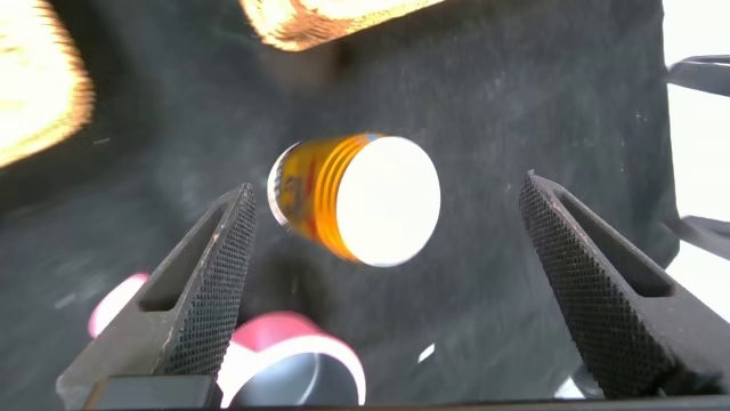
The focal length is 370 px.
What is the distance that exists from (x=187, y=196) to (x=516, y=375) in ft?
1.211

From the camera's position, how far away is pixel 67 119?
0.577ft

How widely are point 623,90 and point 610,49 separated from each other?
54 mm

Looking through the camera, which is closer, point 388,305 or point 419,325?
point 388,305

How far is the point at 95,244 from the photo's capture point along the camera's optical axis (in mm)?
188

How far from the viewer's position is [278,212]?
0.764ft

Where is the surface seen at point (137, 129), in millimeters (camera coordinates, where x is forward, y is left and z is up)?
(191, 115, 39)

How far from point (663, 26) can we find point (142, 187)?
23.98 inches

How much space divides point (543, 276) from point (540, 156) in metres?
0.128

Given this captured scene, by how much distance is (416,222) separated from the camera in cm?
17.8

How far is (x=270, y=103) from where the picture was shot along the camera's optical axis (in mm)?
225

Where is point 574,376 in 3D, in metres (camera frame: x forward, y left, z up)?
(0.448, -0.266, -0.211)

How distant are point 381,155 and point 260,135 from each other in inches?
3.72

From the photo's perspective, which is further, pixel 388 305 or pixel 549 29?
pixel 549 29

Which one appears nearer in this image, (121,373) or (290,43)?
(121,373)

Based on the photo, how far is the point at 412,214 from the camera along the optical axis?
0.176 meters

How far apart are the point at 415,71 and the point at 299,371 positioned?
0.232 m

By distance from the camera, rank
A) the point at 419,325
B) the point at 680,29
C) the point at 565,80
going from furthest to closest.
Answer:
1. the point at 680,29
2. the point at 565,80
3. the point at 419,325

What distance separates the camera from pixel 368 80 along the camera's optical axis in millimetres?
257

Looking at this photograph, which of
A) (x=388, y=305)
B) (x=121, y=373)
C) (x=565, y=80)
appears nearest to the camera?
(x=121, y=373)

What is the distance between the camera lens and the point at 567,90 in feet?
1.235

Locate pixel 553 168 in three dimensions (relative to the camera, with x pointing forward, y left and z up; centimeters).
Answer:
(38.0, -20.3, 3.7)

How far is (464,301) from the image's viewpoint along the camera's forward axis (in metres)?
0.334
